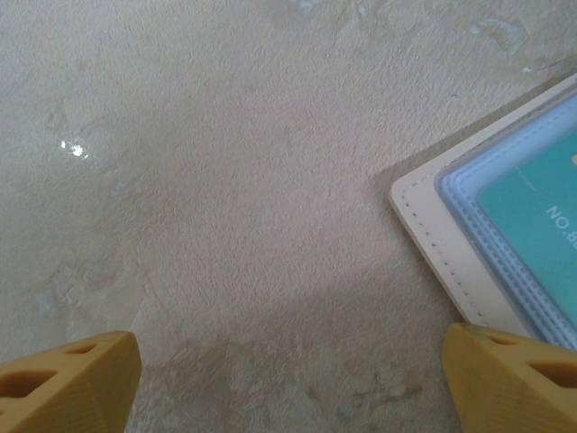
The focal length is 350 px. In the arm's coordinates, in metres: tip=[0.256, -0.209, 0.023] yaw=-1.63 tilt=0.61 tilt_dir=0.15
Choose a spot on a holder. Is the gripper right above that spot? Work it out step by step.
Holder: at (433, 225)
Where the gripper would land: (291, 336)
Gap right in the picture ≈ 0.040 m
Gap up in the picture ≈ 0.031 m
Picture right, in the arm's axes = (cos(yaw), sin(yaw)) = (cos(-1.63), sin(-1.63)) = (-0.059, -0.998)
Picture up, in the arm's axes = (-sin(yaw), cos(yaw)) = (0.998, -0.059)
Move = gap right × picture right + gap up × picture up = 0.040 × (-0.059, -0.998) + 0.031 × (0.998, -0.059) = (0.029, -0.042) m
New position = tip + move = (0.256, -0.209) + (0.029, -0.042) = (0.285, -0.251) m
Distance to move = √(0.029² + (-0.042)²) = 0.051 m
Lined up (within 0.02 m)? 0.051 ≥ 0.02, so no
